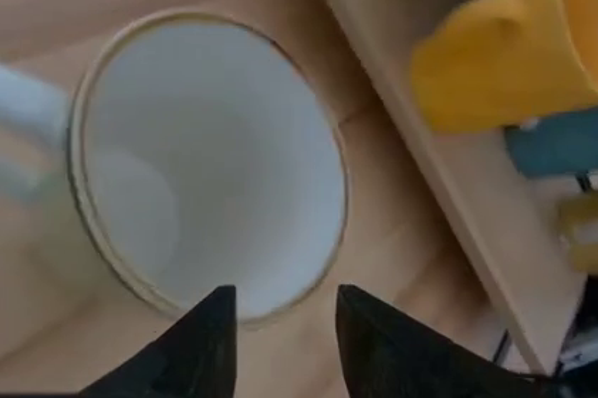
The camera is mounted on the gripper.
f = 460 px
Sideways bump of the yellow mug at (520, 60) with the gripper: trailing edge is right or left, camera view?
left
To come at the yellow mug from its side facing away from the gripper, should you approach it from its left or right, in the camera's view?
right
